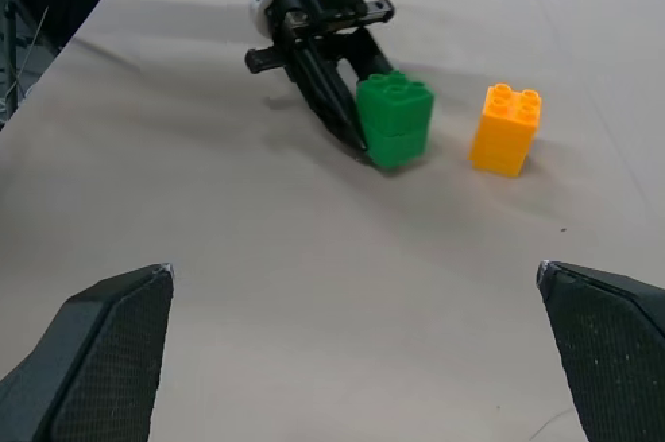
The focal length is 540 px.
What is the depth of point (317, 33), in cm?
31.8
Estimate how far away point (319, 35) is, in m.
0.324
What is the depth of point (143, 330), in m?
0.085
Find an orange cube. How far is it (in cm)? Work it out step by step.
Location: (511, 113)
Edges: (495, 171), (517, 92)
Size in pixels = sqrt((517 - 495)**2 + (171 - 92)**2) = 82 px
Real size ~ 4.8 cm
Distance from the camera = focal length * real size / size in pixels = 540 * 4.8 / 82 = 31.6 cm
